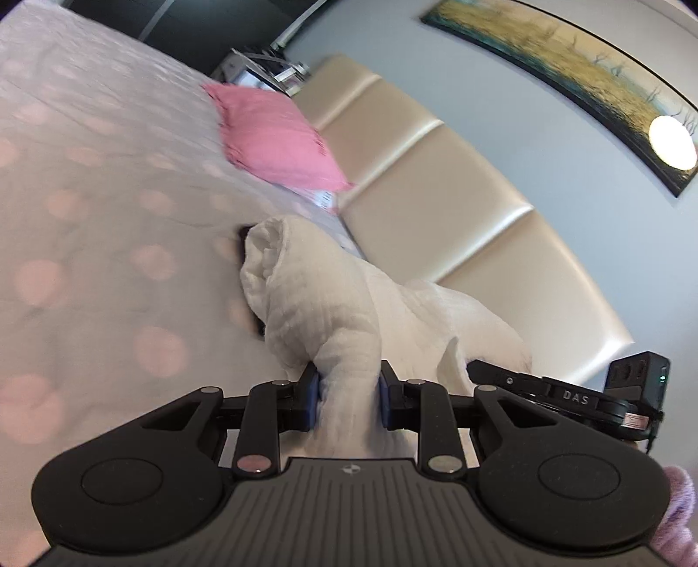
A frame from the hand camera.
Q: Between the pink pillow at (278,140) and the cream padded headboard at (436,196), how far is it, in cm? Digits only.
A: 52.1
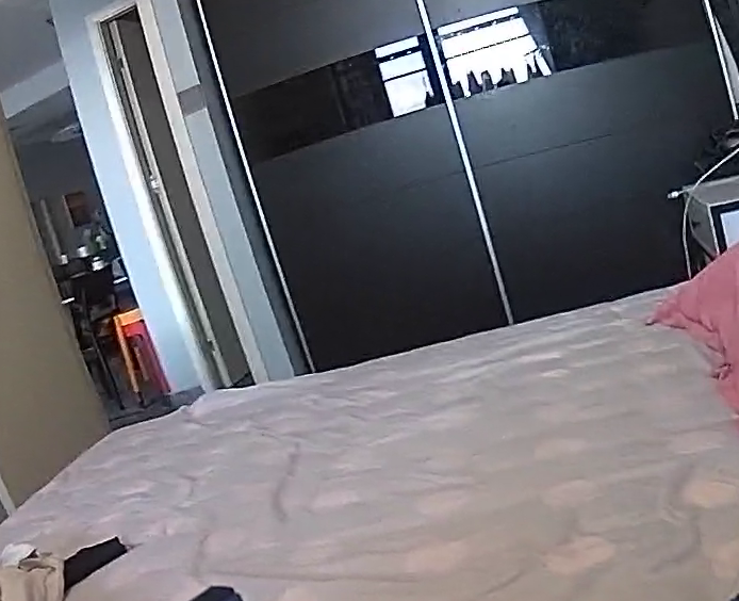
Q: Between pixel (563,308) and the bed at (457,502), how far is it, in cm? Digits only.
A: 176.5
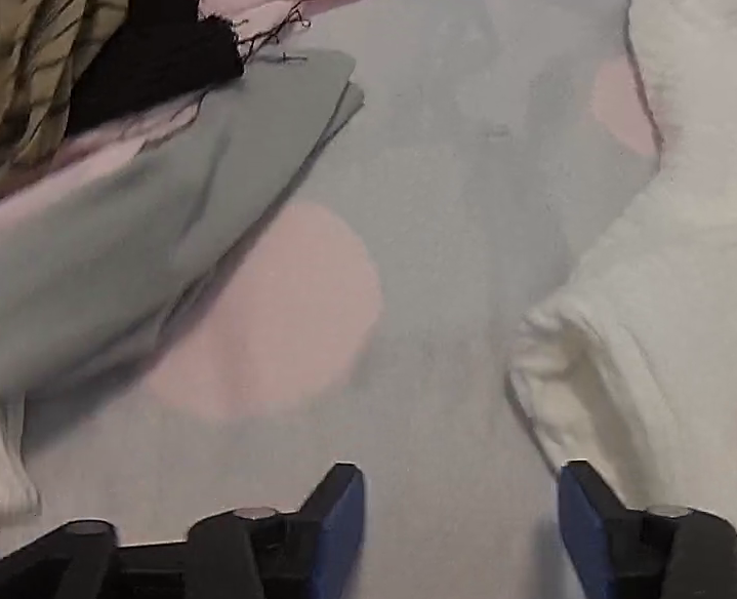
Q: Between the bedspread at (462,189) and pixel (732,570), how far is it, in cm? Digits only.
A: 17.6
